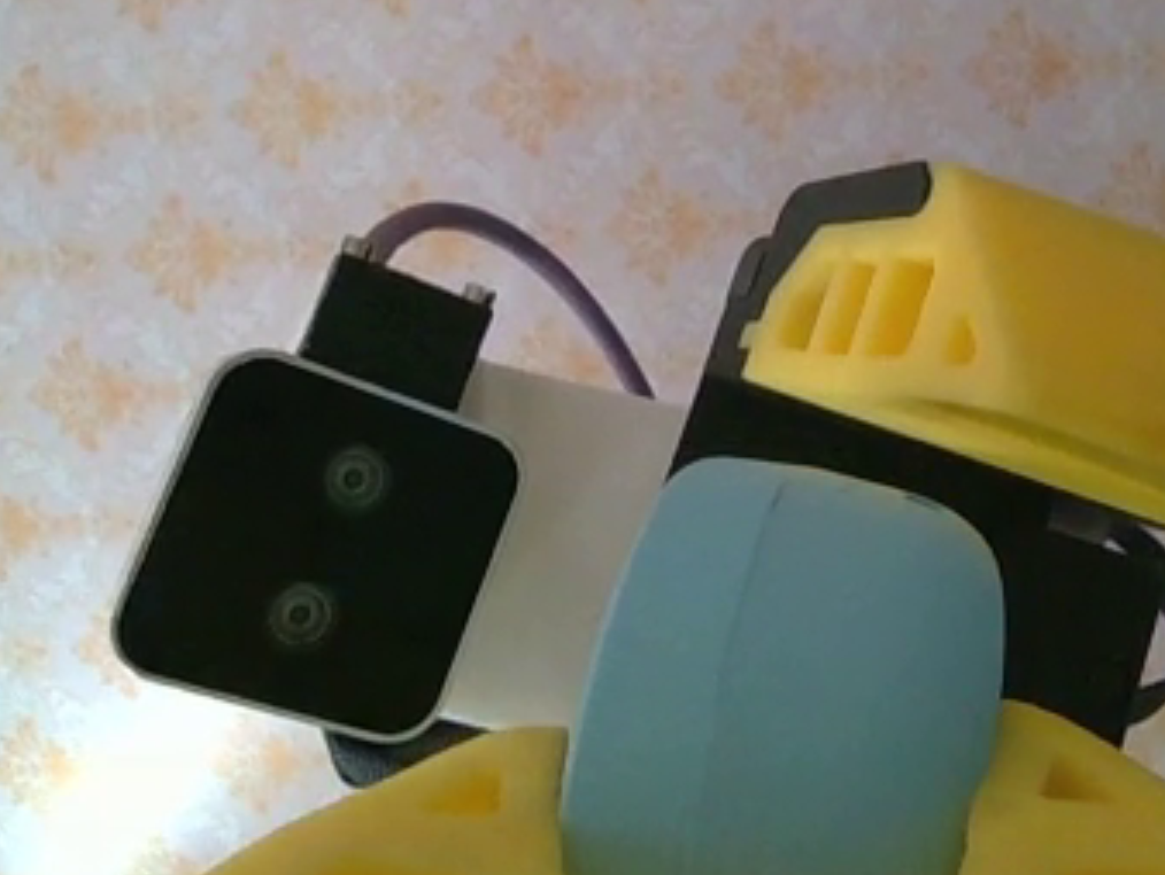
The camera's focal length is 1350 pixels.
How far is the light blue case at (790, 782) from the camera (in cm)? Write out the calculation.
Real size ≈ 2.4 cm
Edges: (574, 745), (968, 814)
Apparent size = √((968 − 574)² + (814 − 745)²) = 400 px
Distance from the camera = focal length × real size ÷ apparent size = 1350 × 2.4 ÷ 400 = 8.1 cm
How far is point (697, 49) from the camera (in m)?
0.672
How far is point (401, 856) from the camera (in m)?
0.072
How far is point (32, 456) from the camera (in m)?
0.710
